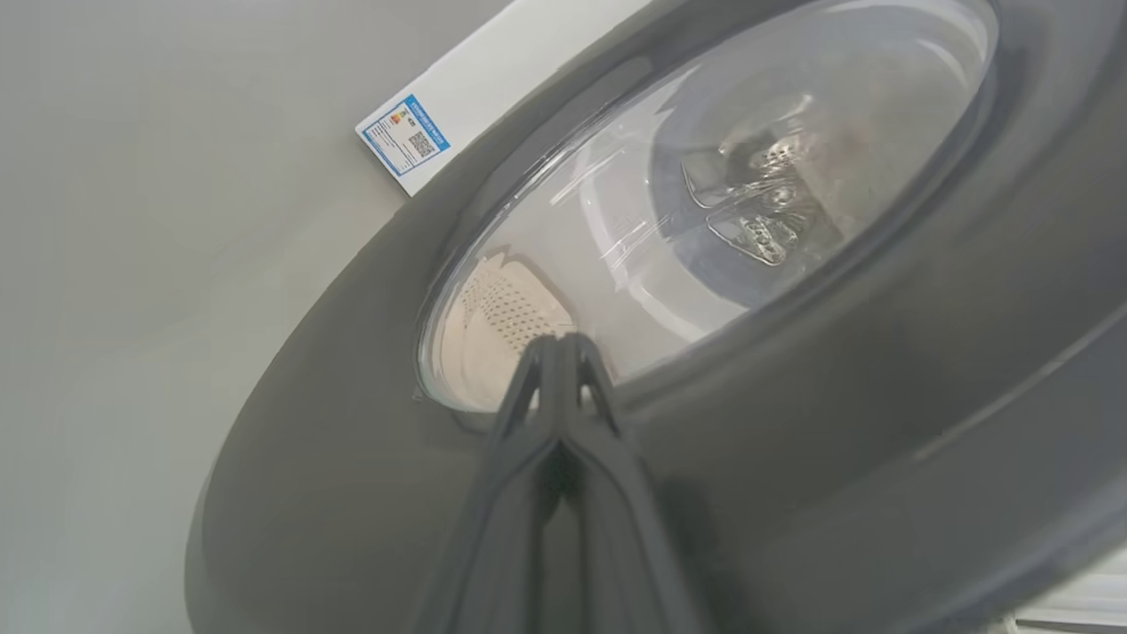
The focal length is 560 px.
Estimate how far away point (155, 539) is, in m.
0.43
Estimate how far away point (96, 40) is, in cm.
51.8
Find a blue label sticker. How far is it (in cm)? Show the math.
Position in the image: (407, 139)
Endpoints: (386, 113), (423, 163)
Size in the image = √((423 - 386)² + (163 - 113)²) = 62 px
Actual size ≈ 6.6 cm
Distance from the camera = focal length · actual size / size in the image = 560 · 6.6 / 62 = 59.6 cm
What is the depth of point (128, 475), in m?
0.43
